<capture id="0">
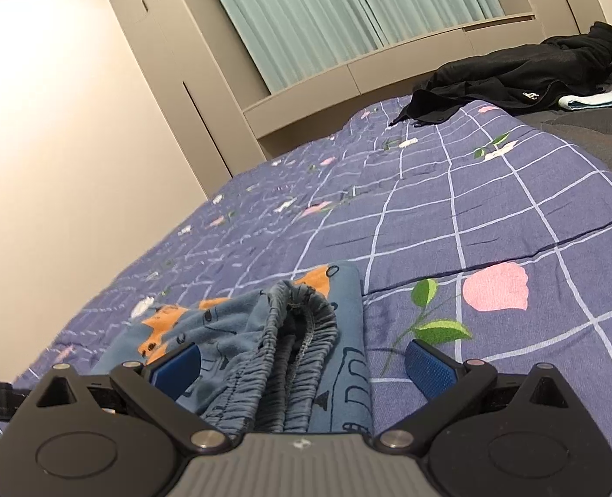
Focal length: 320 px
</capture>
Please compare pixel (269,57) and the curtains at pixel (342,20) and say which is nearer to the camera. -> the curtains at pixel (342,20)
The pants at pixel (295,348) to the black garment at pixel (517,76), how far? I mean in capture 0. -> approximately 82.7cm
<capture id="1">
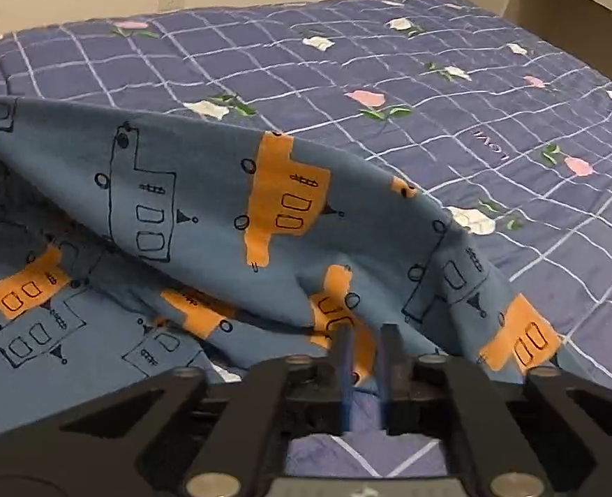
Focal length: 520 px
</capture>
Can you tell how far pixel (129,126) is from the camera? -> approximately 25.8cm
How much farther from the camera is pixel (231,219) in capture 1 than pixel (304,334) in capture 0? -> 13.7cm
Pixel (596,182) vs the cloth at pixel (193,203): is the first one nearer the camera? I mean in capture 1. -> no
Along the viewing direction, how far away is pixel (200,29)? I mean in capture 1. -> approximately 65.6cm
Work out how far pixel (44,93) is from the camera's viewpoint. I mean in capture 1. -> approximately 46.6cm
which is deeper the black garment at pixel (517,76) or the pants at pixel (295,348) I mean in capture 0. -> the black garment
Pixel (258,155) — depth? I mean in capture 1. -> approximately 26.5cm
